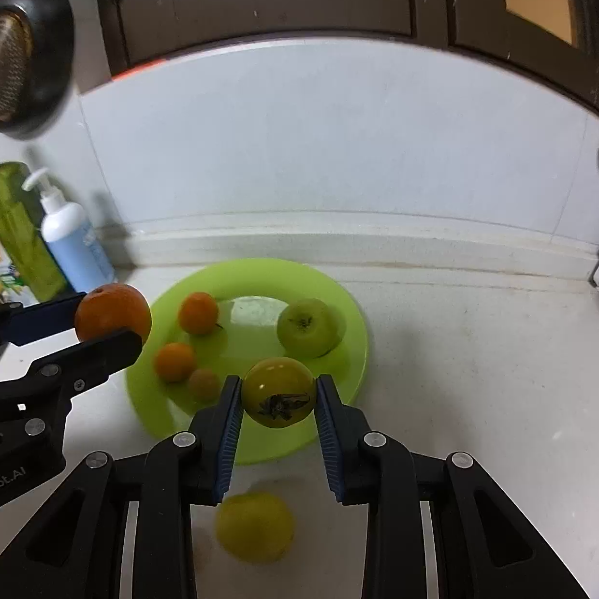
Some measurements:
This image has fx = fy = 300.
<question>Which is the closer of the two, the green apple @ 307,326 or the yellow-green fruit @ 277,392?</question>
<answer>the yellow-green fruit</answer>
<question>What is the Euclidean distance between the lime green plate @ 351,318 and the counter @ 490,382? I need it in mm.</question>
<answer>151 millimeters</answer>
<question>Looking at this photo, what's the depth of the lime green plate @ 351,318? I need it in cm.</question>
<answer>26.3 centimeters</answer>
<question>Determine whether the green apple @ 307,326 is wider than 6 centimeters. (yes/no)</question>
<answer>no</answer>
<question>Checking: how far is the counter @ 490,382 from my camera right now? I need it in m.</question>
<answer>0.218 meters</answer>
